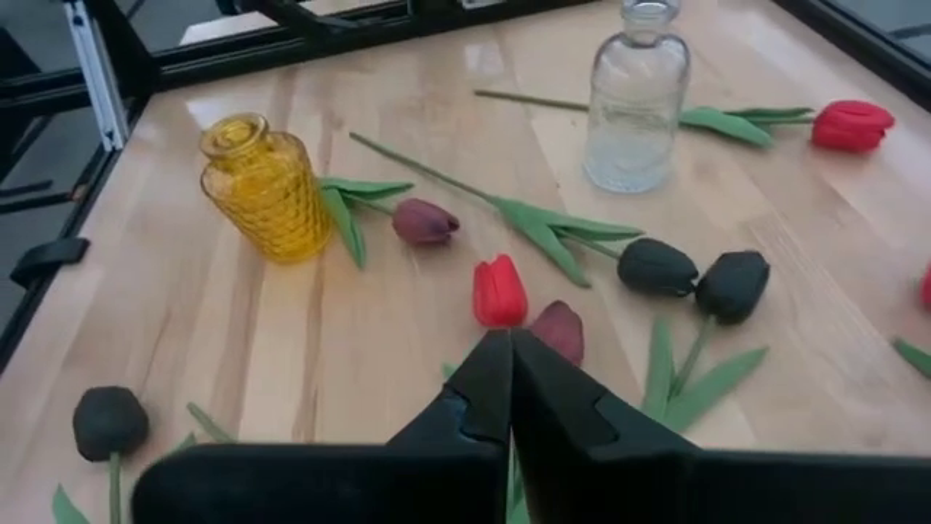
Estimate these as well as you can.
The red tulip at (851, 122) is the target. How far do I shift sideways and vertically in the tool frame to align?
Right: 10.5 in, then up: 1.3 in
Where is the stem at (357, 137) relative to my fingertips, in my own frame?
Left: 4.6 in, then up: 0.5 in, then forward: 14.2 in
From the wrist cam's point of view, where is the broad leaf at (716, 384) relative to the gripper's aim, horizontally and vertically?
Right: 4.8 in, then down: 3.7 in
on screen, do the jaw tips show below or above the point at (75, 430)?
Above
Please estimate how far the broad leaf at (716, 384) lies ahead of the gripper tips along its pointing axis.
4.6 in
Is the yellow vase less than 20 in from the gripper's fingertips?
Yes
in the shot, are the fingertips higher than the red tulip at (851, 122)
No
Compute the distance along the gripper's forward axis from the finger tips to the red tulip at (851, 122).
10.1 in
